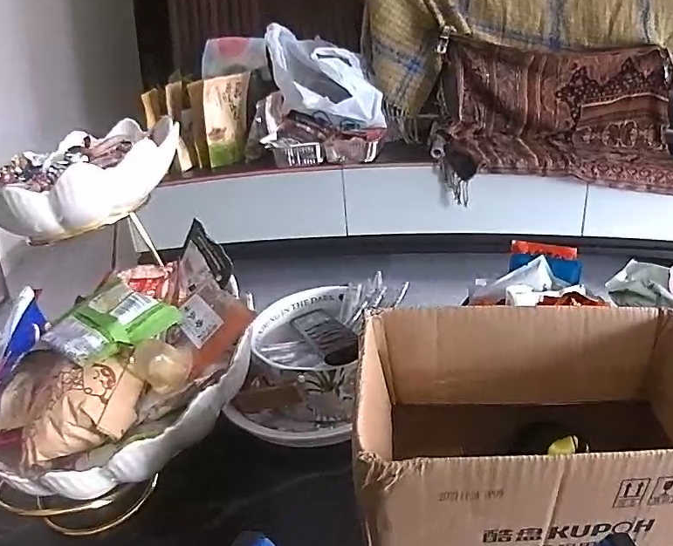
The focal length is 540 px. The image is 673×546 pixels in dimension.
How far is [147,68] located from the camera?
357.9 centimetres

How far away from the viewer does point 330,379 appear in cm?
45.7

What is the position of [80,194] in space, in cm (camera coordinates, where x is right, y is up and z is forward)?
(-20.4, 7.1, 39.5)

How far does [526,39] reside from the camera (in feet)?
4.531

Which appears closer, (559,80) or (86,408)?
(86,408)

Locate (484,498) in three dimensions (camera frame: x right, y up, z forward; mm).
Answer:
(74, -114, 248)

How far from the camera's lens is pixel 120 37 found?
3257mm

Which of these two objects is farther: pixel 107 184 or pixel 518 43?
pixel 518 43

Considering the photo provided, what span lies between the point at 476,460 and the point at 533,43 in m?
1.454

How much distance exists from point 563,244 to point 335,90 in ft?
2.502

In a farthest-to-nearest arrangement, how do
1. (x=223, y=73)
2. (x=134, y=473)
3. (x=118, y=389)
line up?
(x=223, y=73), (x=118, y=389), (x=134, y=473)

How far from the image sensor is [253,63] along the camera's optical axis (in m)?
1.585

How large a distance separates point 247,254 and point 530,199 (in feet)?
2.641

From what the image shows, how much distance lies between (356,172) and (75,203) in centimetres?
106.4

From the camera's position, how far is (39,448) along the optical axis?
338 mm

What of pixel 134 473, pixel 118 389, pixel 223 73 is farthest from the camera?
pixel 223 73

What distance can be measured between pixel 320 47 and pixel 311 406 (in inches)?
50.89

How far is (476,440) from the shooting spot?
1.230ft

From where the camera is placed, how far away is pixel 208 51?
1.642 m

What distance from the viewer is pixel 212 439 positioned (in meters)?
0.497

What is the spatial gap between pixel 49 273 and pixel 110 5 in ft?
6.647

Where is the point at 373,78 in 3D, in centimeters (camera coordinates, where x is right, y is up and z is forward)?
(8.5, 56.9, 149.3)

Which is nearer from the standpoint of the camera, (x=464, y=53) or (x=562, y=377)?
(x=562, y=377)
